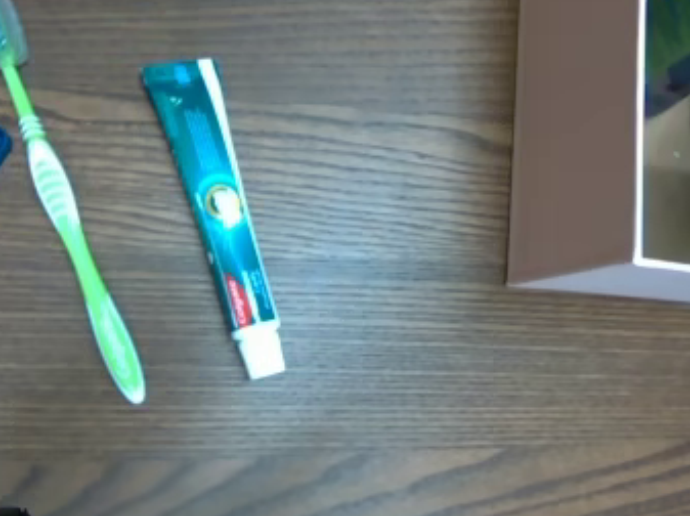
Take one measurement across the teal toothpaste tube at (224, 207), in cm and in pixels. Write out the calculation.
Physical size ~ 14.5 cm
Opposite edges: (175, 61), (279, 372)
Apparent size = sqrt((279 - 175)**2 + (372 - 61)**2) = 328 px
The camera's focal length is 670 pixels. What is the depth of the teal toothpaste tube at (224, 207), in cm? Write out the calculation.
Distance from the camera = focal length * physical size / apparent size = 670 * 14.5 / 328 = 29.6 cm
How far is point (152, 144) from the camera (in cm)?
29.6
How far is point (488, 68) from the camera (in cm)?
33.6
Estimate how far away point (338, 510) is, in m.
0.306
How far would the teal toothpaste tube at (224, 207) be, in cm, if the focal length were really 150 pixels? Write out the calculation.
Distance from the camera = focal length * physical size / apparent size = 150 * 14.5 / 328 = 6.6 cm
